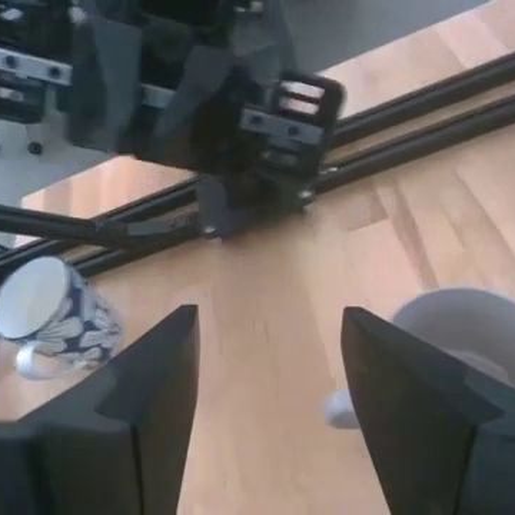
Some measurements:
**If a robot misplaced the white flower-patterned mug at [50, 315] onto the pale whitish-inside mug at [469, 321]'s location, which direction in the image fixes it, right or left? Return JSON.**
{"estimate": "left"}

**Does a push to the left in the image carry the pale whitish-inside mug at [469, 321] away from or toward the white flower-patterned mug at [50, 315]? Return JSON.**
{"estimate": "toward"}

